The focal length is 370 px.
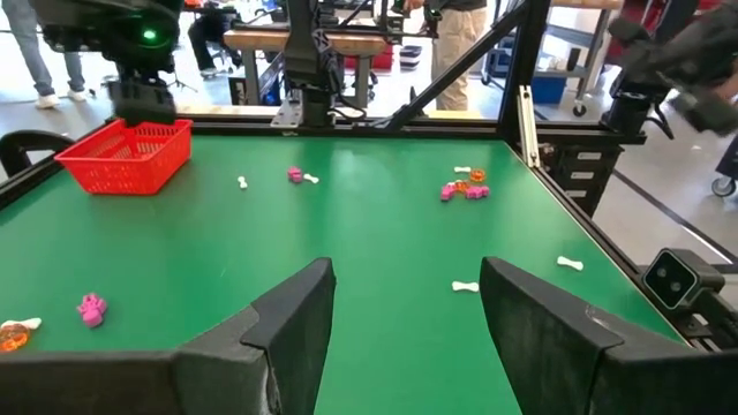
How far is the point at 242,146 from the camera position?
2.091 ft

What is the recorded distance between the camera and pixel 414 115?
0.683 m

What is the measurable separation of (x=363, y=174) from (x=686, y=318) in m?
0.408

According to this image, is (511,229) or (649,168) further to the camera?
(649,168)

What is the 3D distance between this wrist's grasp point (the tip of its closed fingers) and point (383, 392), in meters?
0.189

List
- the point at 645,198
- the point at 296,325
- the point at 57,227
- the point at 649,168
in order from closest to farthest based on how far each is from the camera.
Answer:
the point at 296,325 < the point at 57,227 < the point at 645,198 < the point at 649,168

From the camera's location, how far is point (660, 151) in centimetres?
312.1

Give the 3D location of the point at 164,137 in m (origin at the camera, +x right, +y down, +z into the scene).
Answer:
(-0.319, -0.113, 0.569)

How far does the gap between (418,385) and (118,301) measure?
0.267 meters

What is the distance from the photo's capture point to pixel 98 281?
1.129 feet

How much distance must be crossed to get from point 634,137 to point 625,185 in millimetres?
2152

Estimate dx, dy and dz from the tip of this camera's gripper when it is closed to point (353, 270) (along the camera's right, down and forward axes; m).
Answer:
(-0.029, 0.041, 0.270)

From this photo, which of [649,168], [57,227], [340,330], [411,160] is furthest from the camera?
[649,168]

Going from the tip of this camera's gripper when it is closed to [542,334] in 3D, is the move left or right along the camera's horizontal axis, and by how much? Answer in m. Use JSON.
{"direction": "right", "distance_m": 0.024}

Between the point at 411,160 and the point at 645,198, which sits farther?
the point at 645,198

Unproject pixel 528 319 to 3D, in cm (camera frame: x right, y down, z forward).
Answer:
(3.3, 2.3, 7.9)

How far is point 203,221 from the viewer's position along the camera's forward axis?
43.9cm

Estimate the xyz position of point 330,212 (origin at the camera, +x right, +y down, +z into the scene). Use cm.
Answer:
(-5.3, 0.2, 46.8)

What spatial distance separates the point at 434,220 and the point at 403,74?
344.9cm

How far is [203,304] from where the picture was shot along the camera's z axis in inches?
12.88

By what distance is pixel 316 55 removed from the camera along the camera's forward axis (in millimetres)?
605

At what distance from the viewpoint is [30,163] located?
55.5 cm

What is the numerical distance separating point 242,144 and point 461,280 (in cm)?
45.1

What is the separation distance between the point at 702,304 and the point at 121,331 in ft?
1.615

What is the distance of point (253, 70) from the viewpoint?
5.726 ft

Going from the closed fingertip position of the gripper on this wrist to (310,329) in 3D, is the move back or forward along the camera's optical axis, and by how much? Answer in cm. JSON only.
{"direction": "back", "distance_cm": 2.8}
